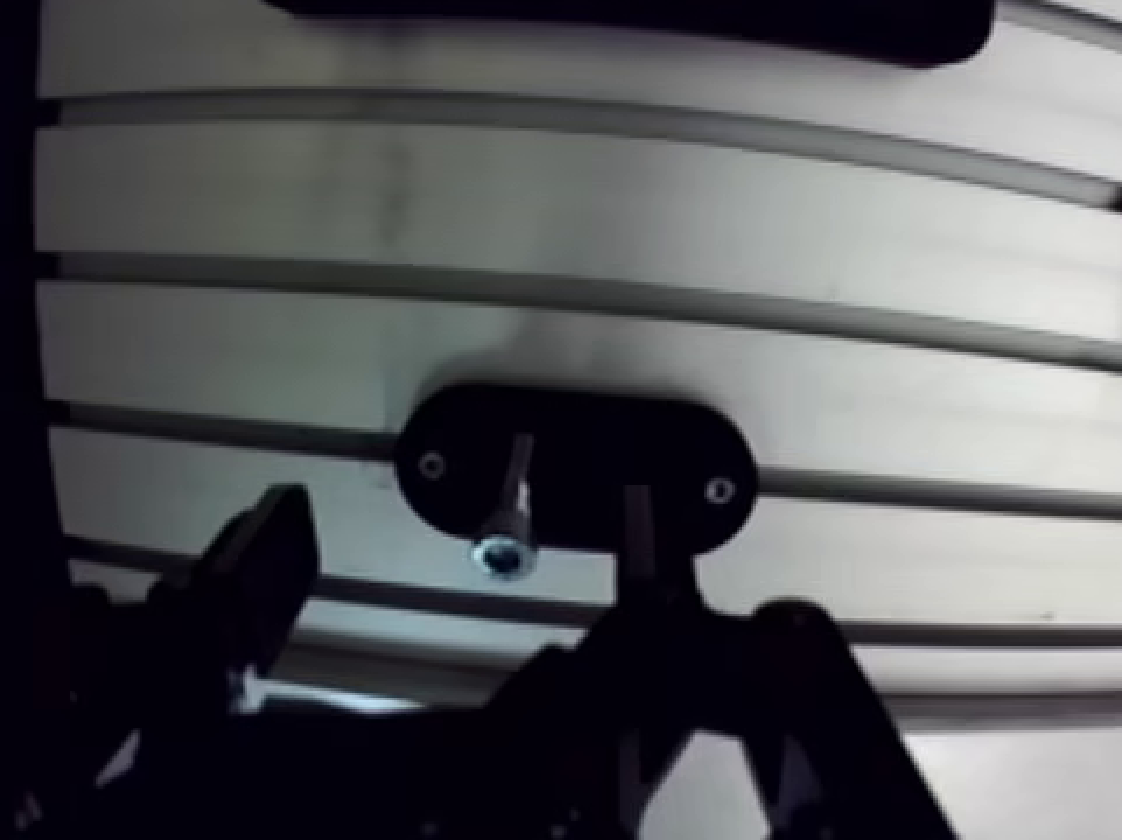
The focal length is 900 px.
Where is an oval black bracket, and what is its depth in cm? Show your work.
Pixel: (609, 442)
Edges: (394, 454), (757, 487)
Size in pixels = sqrt((757 - 394)^2 + (487 - 454)^2) = 364 px
Actual size ≈ 10.4 cm
Distance from the camera = focal length * actual size / size in pixels = 900 * 10.4 / 364 = 25.7 cm
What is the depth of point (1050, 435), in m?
0.259
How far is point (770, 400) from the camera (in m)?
0.257
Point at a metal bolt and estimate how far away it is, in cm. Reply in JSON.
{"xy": [719, 488], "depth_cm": 25.2}
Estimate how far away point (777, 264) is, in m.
0.244
